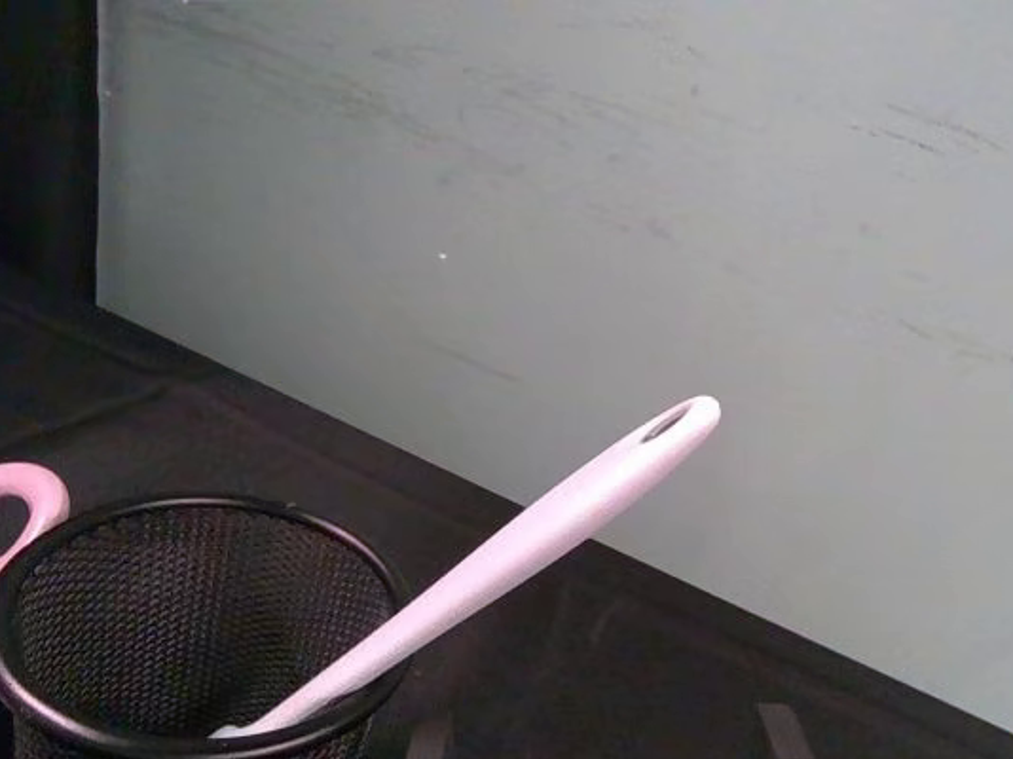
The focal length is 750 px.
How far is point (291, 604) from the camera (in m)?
0.211
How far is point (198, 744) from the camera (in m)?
0.136
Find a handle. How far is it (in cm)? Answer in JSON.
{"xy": [644, 456], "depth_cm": 13.7}
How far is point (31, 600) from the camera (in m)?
0.161
